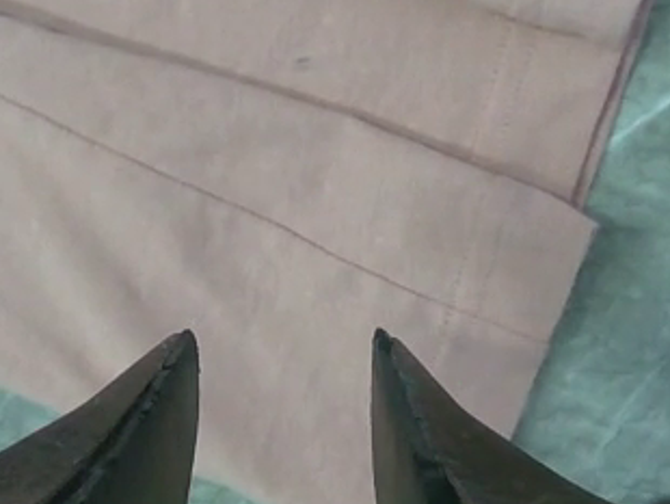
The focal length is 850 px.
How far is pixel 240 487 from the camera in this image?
0.240 meters

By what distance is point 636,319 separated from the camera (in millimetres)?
209

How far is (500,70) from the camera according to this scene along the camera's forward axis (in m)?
0.204

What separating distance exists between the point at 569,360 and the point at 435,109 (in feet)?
0.233

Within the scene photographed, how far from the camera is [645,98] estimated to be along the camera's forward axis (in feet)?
0.655

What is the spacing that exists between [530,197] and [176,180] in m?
0.092

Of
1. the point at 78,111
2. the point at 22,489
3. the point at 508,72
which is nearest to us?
the point at 22,489

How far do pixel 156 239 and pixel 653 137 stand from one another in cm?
12.9

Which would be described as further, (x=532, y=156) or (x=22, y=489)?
(x=532, y=156)

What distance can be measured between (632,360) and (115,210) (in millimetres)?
140

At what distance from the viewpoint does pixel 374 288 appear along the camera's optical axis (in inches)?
8.67

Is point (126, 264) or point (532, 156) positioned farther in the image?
point (126, 264)

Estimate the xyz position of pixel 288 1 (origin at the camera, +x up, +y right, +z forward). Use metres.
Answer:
(0.062, -0.012, 0.211)

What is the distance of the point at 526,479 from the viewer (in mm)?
85

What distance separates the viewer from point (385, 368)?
125 mm

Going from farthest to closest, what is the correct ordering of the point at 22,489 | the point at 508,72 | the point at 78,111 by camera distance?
1. the point at 78,111
2. the point at 508,72
3. the point at 22,489

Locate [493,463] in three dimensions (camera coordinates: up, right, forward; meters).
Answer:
(-0.022, 0.017, 0.089)

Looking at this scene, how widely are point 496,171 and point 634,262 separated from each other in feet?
0.131

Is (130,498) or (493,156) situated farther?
(493,156)

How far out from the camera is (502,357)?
8.56 inches

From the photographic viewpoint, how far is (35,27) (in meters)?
0.225

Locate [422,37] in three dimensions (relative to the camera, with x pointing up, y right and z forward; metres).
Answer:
(0.052, 0.021, 0.206)

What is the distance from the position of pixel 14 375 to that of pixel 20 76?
0.283ft
